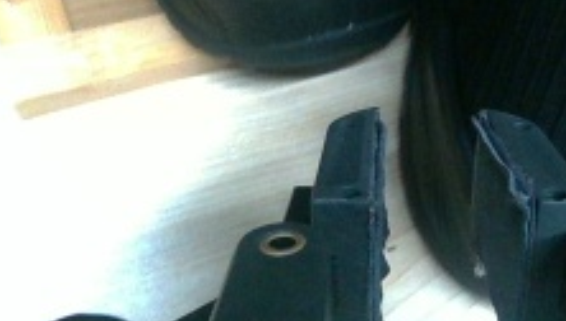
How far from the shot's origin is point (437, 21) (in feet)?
0.51

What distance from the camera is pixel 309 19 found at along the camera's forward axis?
15.7 cm

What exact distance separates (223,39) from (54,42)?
0.05 metres

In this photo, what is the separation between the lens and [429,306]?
0.16 metres

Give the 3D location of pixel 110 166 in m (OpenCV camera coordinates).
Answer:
(-0.049, 0.002, 0.174)

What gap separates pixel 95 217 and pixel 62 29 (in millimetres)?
61

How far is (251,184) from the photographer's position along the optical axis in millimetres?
174

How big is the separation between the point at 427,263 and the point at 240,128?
7.3cm

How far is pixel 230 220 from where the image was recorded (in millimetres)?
168

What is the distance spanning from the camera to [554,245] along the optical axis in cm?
7.3

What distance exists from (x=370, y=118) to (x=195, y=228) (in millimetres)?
83

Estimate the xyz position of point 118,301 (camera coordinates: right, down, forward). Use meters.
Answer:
(-0.042, 0.037, 0.157)

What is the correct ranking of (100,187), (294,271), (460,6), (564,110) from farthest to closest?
1. (100,187)
2. (460,6)
3. (564,110)
4. (294,271)

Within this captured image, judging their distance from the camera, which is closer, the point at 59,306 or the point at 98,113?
the point at 59,306

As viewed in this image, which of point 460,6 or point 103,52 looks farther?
point 103,52

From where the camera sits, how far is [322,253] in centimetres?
7.1

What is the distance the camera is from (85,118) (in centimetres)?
18.0

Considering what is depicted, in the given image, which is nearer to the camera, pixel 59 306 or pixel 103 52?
pixel 59 306

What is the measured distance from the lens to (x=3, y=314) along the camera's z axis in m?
0.15

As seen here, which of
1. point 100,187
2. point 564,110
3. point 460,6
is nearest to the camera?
point 564,110

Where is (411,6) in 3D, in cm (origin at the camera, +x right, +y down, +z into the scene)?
(4.2, -5.0, 17.4)

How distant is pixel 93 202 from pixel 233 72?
6.0cm

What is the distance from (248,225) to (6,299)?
0.208 feet
